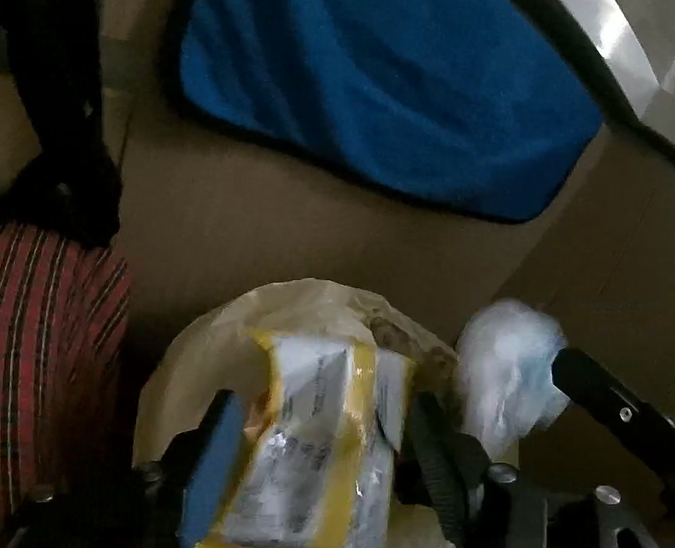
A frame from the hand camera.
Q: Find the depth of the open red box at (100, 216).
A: No open red box in this image
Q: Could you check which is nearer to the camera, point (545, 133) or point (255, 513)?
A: Point (255, 513)
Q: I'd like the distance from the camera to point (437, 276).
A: 37.7cm
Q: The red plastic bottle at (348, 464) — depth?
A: Not found
